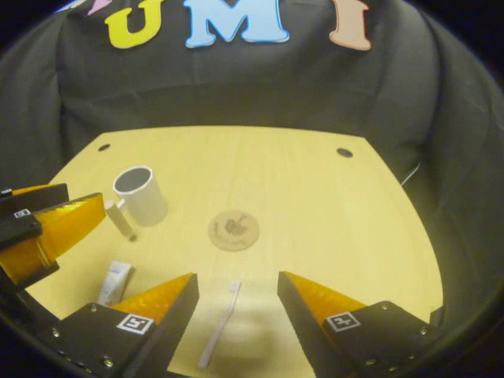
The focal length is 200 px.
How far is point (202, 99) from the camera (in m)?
0.633
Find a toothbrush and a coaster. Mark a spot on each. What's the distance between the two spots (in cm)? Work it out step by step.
Toothbrush: at (235, 285), depth ~ 25.7 cm
Coaster: at (235, 228), depth ~ 33.8 cm
Difference across the image ~ 8.2 cm
Depth difference = 33.8 - 25.7 = 8.1 cm
Distance = sqrt(difference across the image**2 + depth difference**2) = sqrt(8.2**2 + 8.1**2) = 11.5 cm
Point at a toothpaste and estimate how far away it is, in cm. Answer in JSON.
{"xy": [111, 292], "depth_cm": 21.1}
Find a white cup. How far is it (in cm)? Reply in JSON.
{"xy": [130, 180], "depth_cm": 31.9}
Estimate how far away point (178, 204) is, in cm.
39.0
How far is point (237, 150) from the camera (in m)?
0.561
